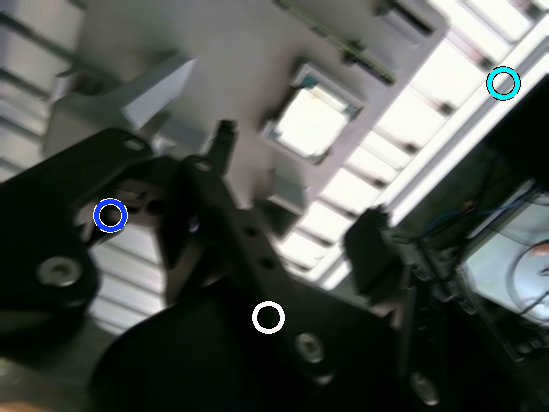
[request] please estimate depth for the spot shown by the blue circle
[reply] 9.5 cm
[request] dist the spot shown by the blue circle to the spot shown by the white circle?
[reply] 5.6 cm
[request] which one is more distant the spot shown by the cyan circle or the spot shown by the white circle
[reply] the spot shown by the cyan circle
